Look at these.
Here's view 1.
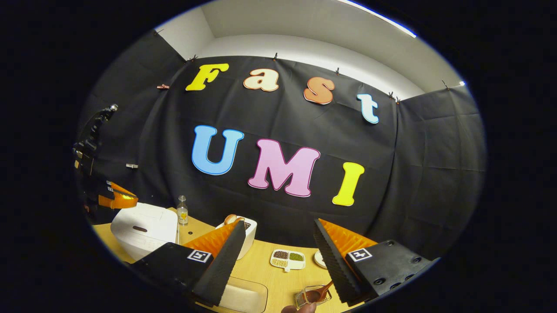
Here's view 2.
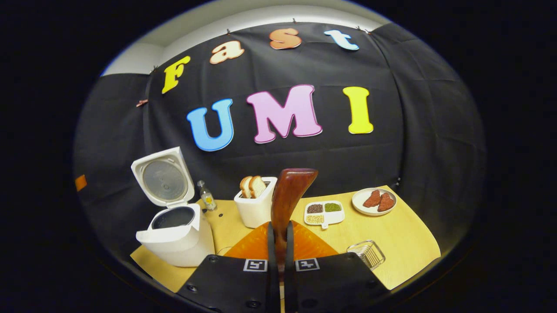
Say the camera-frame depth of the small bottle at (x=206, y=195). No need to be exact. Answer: I'd estimate 625 millimeters.
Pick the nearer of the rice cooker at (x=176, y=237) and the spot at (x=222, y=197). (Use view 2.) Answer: The rice cooker at (x=176, y=237) is closer.
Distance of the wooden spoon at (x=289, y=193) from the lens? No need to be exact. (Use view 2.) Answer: It's about 105 millimeters away.
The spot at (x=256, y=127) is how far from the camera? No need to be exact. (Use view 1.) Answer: The spot at (x=256, y=127) sits about 783 millimeters away.
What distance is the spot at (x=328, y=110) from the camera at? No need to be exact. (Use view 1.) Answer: That's 797 millimeters.
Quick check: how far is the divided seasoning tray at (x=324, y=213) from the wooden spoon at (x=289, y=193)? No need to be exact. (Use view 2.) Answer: Straight line: 482 millimeters.
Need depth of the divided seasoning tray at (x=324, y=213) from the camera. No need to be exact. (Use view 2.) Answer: The depth is 500 millimeters.
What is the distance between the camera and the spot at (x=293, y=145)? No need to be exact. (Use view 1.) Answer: Close to 780 millimeters.
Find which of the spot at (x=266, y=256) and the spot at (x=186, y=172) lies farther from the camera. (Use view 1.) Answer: The farther one is the spot at (x=186, y=172).
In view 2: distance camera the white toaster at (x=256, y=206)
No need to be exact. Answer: Close to 443 millimeters.
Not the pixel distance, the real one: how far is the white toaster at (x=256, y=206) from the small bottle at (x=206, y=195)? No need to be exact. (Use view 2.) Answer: Roughly 348 millimeters.
